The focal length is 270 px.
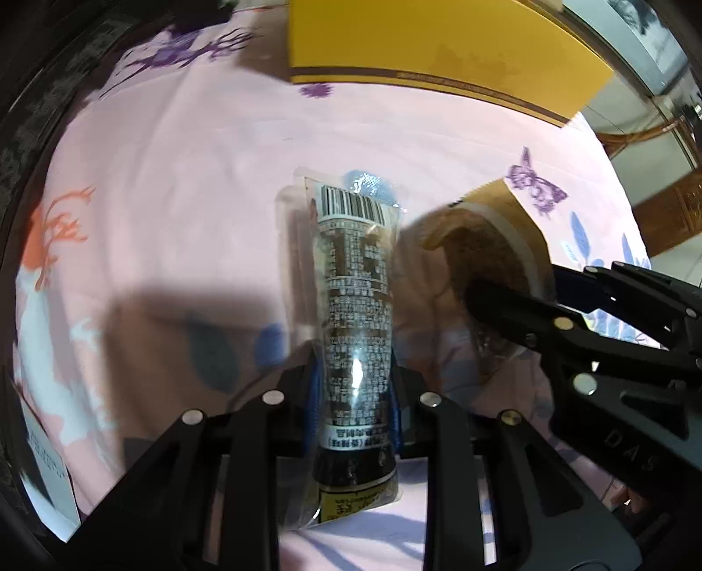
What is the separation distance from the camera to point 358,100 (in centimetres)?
19.0

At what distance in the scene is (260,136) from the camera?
0.556ft

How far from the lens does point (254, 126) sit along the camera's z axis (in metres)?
0.17

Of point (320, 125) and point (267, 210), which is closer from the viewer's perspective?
point (267, 210)

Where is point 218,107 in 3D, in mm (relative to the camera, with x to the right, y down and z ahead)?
(-111, -144, 174)

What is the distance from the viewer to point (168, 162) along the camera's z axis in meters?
0.16

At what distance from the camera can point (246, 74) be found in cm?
18.8

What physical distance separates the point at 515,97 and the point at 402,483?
0.34m

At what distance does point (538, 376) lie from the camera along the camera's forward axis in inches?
5.93

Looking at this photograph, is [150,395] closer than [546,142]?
Yes

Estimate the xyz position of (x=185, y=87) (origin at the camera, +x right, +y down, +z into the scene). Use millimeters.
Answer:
(-163, -190, 178)

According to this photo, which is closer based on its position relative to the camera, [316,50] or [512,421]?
[512,421]

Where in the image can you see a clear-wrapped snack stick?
(356,308)

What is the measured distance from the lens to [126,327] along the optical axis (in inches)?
4.96

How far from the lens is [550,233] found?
0.606ft

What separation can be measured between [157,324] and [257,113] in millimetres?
169

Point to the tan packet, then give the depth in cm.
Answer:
[496, 246], 10.5 cm

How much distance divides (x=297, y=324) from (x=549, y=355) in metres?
0.12

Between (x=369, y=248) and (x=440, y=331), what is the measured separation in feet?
0.23
